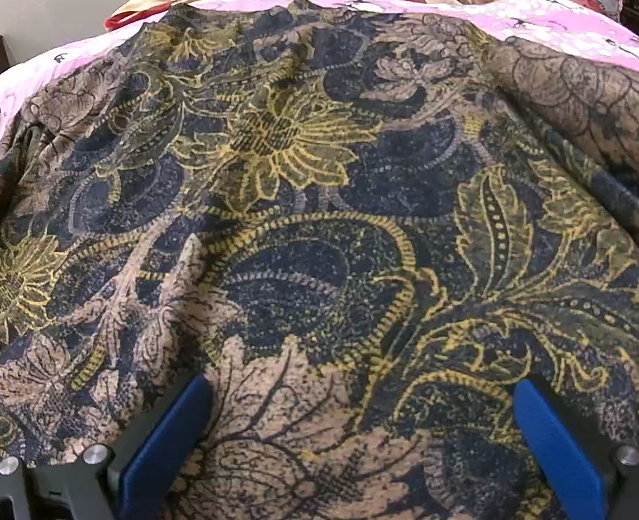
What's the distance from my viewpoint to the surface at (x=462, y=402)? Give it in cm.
around 9.6 centimeters
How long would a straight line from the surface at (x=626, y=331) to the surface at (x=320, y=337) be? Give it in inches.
around 4.2 inches
